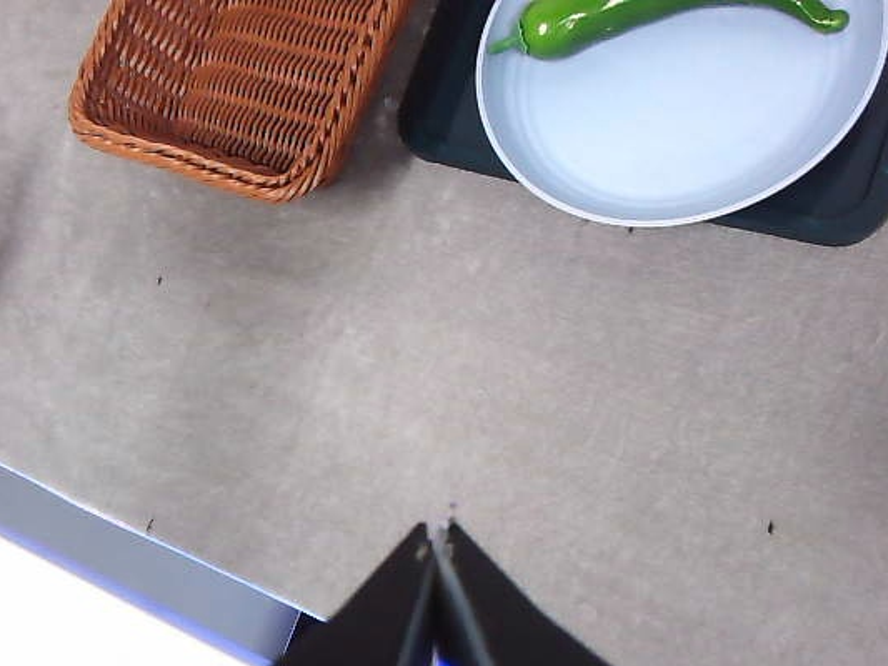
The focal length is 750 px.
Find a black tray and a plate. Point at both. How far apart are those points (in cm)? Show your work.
Black tray: at (840, 203), depth ≈ 36.4 cm
Plate: at (680, 120), depth ≈ 39.5 cm
Difference in the image plane ≈ 8.5 cm
Depth difference = 39.5 - 36.4 = 3.1 cm
Straight-line distance = √(difference in the image plane² + depth difference²) = √(8.5² + 3.1²) = 9.0 cm
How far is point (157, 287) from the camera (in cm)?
49.6
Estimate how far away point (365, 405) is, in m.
0.43
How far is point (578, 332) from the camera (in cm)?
39.8
